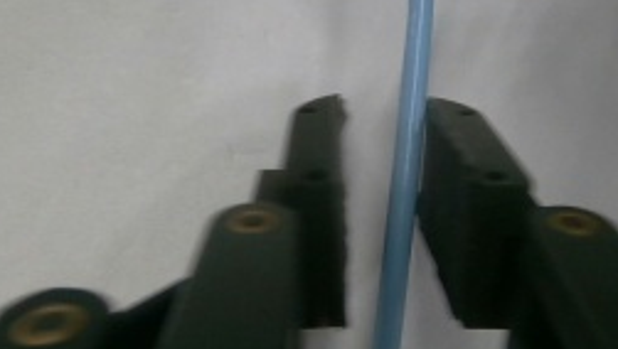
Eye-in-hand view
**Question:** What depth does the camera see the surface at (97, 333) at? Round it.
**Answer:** Estimated at 6 centimetres.

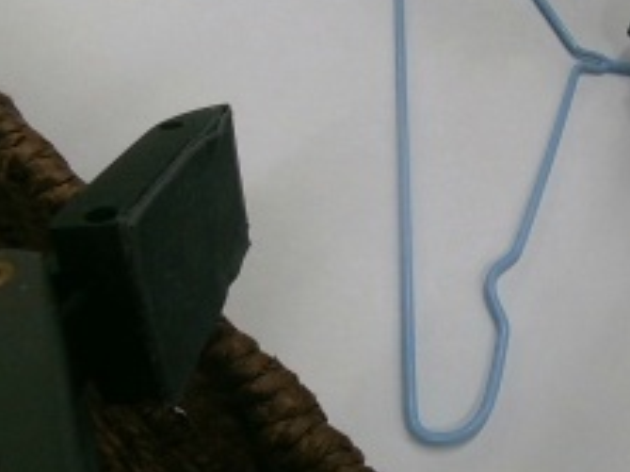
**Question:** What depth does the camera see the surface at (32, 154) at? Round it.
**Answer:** Estimated at 12 centimetres.

